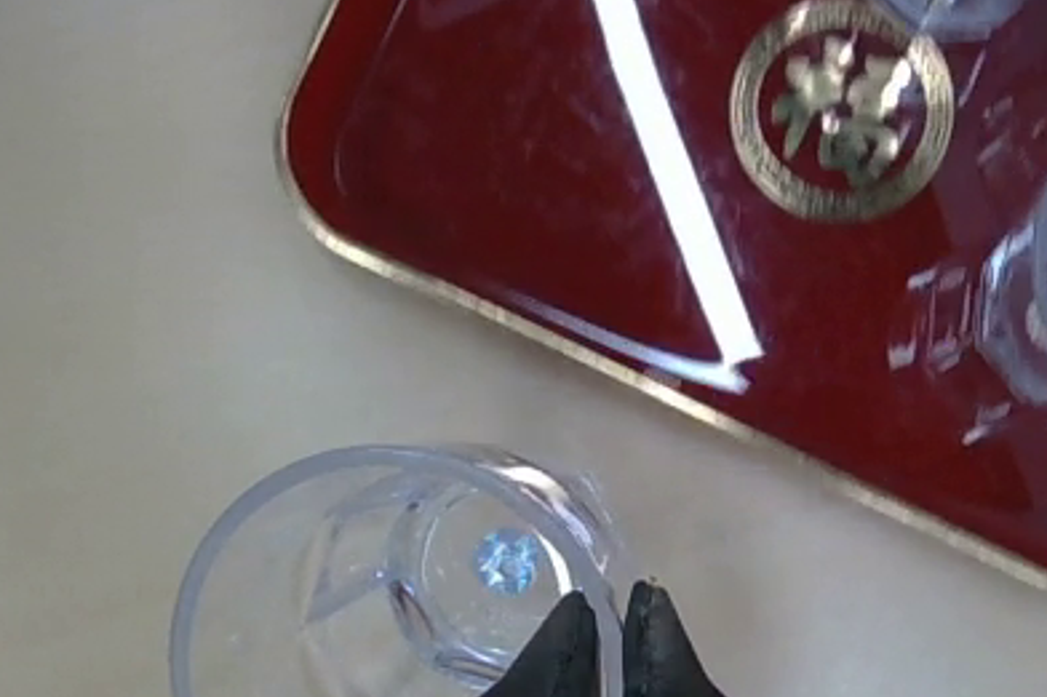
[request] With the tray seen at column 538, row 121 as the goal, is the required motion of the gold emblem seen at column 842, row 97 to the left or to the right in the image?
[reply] left
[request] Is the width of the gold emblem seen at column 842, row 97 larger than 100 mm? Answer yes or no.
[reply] no
